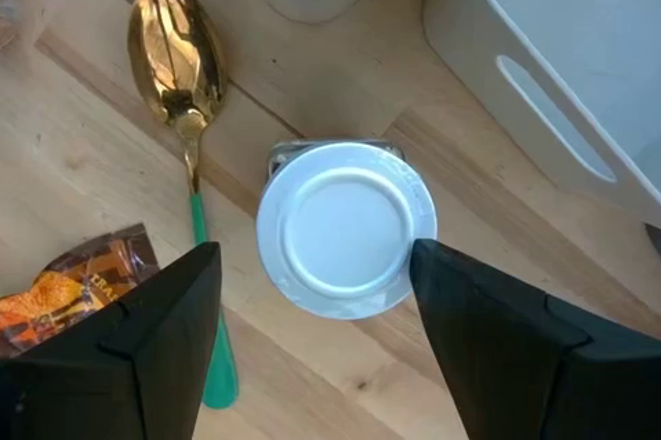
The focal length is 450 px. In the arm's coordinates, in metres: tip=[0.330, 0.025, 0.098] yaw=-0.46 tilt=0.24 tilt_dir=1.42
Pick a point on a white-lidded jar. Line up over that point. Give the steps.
White-lidded jar: pixel (344, 228)
Spot straight below the gripper: (325, 266)
Offset right in the image: about 0.005 m
Offset up in the image: about 0.009 m
Image right, in the arm's axes = (cos(yaw), sin(yaw)) = (cos(-0.46), sin(-0.46)) = (0.896, -0.444)
Image up, in the arm's axes = (-sin(yaw), cos(yaw)) = (0.444, 0.896)
Move = offset right * image right + offset up * image up = 0.005 * (0.896, -0.444) + 0.009 * (0.444, 0.896) = (0.008, 0.006) m
Target = tip + move = (0.330, 0.025) + (0.008, 0.006) = (0.338, 0.031) m
Length of the move = sqrt(0.008^2 + 0.006^2) = 0.010 m
Lined up before the move (within 0.02 m)? 0.010 < 0.02, so yes
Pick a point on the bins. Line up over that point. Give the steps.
Bins: pixel (617, 69)
Spot straight below the gripper: (325, 266)
Offset right in the image: about 0.135 m
Offset up in the image: about 0.061 m
Image right, in the arm's axes = (cos(yaw), sin(yaw)) = (cos(-0.46), sin(-0.46)) = (0.896, -0.444)
Image up, in the arm's axes = (-sin(yaw), cos(yaw)) = (0.444, 0.896)
Move = offset right * image right + offset up * image up = 0.135 * (0.896, -0.444) + 0.061 * (0.444, 0.896) = (0.148, -0.005) m
Target = tip + move = (0.330, 0.025) + (0.148, -0.005) = (0.478, 0.020) m
Length of the move = sqrt(0.148^2 + (-0.005)^2) = 0.148 m
Lined up before the move (within 0.02 m)? 0.148 >= 0.02, so no
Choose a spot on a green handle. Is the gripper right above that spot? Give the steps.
Green handle: pixel (220, 370)
Spot straight below the gripper: (325, 266)
Offset right in the image: about -0.050 m
Offset up in the image: about -0.087 m
Image right, in the arm's axes = (cos(yaw), sin(yaw)) = (cos(-0.46), sin(-0.46)) = (0.896, -0.444)
Image up, in the arm's axes = (-sin(yaw), cos(yaw)) = (0.444, 0.896)
Move = offset right * image right + offset up * image up = -0.050 * (0.896, -0.444) + (-0.087) * (0.444, 0.896) = (-0.083, -0.056) m
Target = tip + move = (0.330, 0.025) + (-0.083, -0.056) = (0.247, -0.031) m
Length of the move = sqrt((-0.083)^2 + (-0.056)^2) = 0.100 m
Lined up (within 0.02 m)? 0.100 >= 0.02, so no
